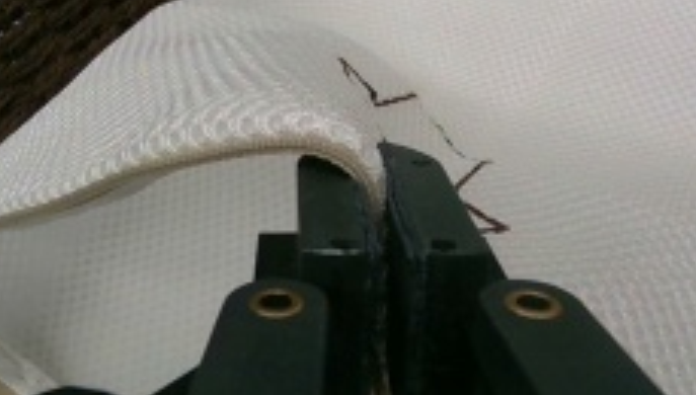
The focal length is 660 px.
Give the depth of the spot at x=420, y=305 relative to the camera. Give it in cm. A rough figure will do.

8

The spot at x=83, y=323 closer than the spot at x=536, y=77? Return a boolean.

true

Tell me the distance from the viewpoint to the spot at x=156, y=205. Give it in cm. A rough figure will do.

22

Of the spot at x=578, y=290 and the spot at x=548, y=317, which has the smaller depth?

spot at x=548, y=317

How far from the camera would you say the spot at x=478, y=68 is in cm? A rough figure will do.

25

